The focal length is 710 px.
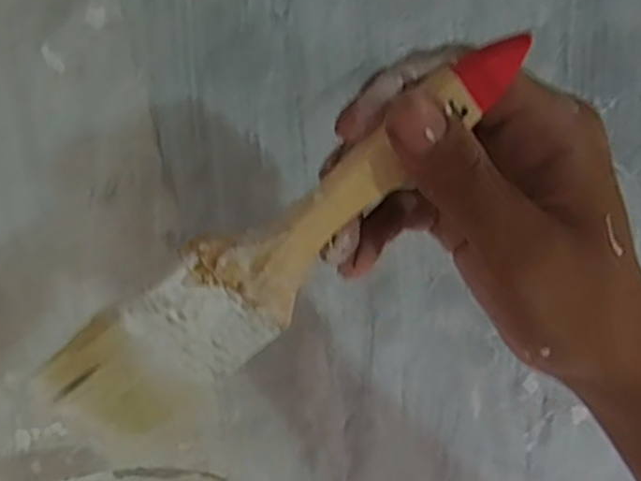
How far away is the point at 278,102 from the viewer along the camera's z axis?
1.121ft

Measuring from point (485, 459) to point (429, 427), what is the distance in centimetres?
5.3

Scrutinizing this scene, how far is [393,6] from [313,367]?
0.658ft

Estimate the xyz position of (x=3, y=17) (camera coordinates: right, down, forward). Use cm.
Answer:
(-13.4, -9.4, 29.2)

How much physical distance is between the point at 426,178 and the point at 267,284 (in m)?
0.06

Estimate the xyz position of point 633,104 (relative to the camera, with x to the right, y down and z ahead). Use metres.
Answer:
(0.179, -0.078, 0.407)

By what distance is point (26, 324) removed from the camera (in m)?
0.34

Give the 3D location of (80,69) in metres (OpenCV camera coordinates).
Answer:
(-0.106, -0.076, 0.309)

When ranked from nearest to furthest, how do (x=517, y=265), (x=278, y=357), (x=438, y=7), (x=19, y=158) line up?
(x=517, y=265) < (x=19, y=158) < (x=438, y=7) < (x=278, y=357)

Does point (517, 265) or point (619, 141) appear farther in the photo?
point (619, 141)

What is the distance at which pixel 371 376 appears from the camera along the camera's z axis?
1.376 feet

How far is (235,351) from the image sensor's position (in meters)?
0.23

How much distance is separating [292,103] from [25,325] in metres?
0.17

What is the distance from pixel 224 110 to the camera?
0.34m

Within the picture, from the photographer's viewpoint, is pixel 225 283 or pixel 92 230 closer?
pixel 225 283

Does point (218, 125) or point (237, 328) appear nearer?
point (237, 328)

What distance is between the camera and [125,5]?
1.002 ft

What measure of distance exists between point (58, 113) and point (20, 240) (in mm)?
62

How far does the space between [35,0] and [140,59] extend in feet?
0.16

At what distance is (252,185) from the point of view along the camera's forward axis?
1.153ft

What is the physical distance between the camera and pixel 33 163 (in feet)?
1.03

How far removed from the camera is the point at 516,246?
0.21 meters

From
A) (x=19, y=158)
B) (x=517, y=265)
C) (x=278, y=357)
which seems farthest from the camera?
(x=278, y=357)
